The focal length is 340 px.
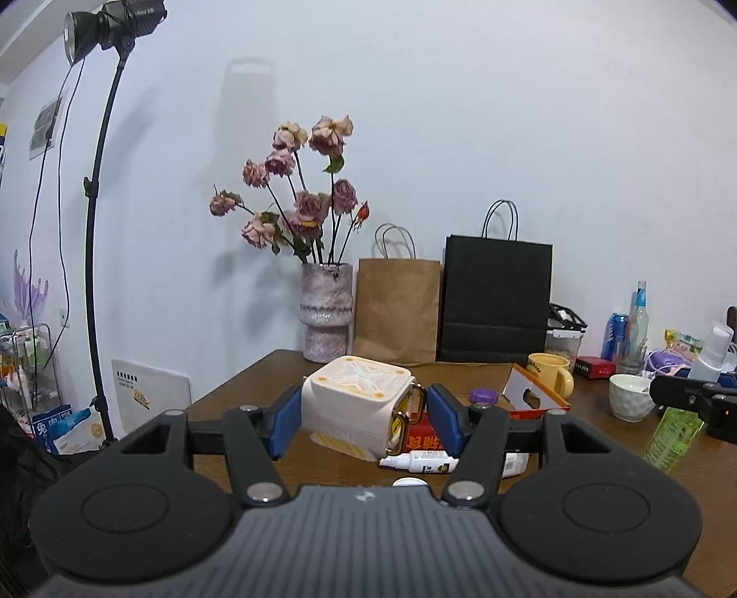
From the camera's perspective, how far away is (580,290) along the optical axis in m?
0.80

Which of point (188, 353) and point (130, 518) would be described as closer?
point (130, 518)

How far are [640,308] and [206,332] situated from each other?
1.28 m

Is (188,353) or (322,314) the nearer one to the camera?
(322,314)

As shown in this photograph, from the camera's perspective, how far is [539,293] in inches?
28.04

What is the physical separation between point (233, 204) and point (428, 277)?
50.0cm

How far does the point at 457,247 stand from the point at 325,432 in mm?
669

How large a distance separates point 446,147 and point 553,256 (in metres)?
0.40

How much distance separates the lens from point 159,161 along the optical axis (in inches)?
37.07

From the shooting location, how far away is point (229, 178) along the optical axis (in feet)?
2.99

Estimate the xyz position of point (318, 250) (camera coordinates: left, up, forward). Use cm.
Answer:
(11.4, 13.2, 78.5)

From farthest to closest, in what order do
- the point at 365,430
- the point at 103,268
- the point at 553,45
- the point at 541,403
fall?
the point at 103,268 > the point at 553,45 > the point at 541,403 > the point at 365,430

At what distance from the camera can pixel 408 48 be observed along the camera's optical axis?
782 millimetres

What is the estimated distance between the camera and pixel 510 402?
0.60 metres

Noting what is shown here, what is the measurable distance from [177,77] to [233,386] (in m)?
1.11

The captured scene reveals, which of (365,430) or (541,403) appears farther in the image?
(541,403)

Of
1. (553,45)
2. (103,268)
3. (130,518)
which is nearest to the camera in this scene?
(130,518)

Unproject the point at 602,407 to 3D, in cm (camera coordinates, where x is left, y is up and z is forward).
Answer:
(-47.7, -20.4, 55.4)

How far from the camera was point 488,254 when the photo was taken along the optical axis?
730 millimetres

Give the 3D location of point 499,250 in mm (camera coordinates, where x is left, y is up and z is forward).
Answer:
(-296, 128, 724)

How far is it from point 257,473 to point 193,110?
48.05 inches

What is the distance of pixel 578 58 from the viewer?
698mm

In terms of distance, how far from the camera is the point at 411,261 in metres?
0.81
